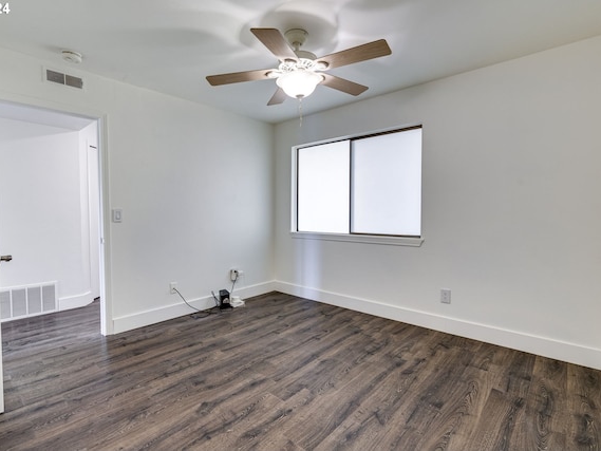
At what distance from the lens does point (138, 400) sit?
1922 mm

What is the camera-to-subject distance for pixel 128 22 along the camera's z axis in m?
2.01

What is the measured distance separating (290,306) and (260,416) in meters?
2.01

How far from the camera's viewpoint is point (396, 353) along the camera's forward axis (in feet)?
8.36

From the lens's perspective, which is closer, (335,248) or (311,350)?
(311,350)

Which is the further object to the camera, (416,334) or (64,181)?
(64,181)

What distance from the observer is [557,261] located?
239 cm

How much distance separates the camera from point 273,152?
443 centimetres

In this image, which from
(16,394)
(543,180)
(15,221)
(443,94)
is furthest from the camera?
(15,221)

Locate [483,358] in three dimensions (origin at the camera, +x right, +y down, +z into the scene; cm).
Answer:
(143, 105, 243)

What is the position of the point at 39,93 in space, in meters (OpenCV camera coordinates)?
(-2.10, -1.06, 2.49)

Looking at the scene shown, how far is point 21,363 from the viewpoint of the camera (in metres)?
2.39

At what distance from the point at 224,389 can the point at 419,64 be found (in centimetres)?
291

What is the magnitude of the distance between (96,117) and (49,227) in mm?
1827

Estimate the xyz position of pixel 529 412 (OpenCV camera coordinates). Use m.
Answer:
(1.33, 1.09, 1.80)

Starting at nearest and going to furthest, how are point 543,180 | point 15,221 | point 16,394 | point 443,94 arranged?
1. point 16,394
2. point 543,180
3. point 443,94
4. point 15,221

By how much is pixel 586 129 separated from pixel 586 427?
6.40ft

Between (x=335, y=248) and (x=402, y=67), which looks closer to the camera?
(x=402, y=67)

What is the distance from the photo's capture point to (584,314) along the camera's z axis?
2.30 m

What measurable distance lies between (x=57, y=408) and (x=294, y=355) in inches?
61.3

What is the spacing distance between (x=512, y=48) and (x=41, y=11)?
126 inches

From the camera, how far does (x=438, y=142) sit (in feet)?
9.65

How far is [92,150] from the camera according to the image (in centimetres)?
417
